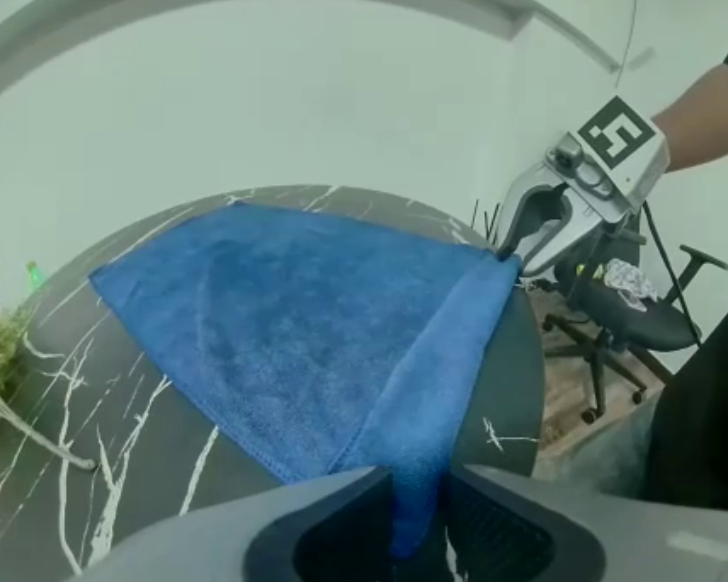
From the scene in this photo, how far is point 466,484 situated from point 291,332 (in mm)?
147

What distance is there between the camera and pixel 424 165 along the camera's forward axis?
106.1cm

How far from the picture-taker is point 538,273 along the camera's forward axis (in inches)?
9.09

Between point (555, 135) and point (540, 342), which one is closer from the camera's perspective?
point (540, 342)

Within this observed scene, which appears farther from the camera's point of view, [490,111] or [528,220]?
[490,111]

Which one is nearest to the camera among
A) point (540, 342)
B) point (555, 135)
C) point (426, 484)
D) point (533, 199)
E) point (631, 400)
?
point (426, 484)

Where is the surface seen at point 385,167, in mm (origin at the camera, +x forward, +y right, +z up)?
(1026, 73, 502)

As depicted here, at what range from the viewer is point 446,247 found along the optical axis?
301 mm

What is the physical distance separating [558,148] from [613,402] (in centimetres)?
128.4

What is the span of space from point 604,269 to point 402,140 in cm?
102.7

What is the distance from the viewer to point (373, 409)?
126 mm

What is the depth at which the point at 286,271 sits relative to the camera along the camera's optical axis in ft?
0.837

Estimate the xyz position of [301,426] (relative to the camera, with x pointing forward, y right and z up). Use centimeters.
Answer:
(12.2, -3.4, -6.8)

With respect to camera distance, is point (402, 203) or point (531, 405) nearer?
point (531, 405)

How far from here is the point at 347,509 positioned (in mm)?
61

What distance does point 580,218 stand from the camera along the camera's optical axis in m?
0.198

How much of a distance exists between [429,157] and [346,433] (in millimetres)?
1162

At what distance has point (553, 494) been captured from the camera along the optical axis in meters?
0.046

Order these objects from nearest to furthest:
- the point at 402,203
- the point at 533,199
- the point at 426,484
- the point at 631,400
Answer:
the point at 426,484 → the point at 533,199 → the point at 402,203 → the point at 631,400

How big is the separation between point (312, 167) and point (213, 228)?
670 mm

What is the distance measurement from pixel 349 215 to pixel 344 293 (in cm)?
22.9

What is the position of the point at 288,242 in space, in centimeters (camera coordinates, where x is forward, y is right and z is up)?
(31.8, -9.2, 5.9)

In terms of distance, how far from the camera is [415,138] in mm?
987
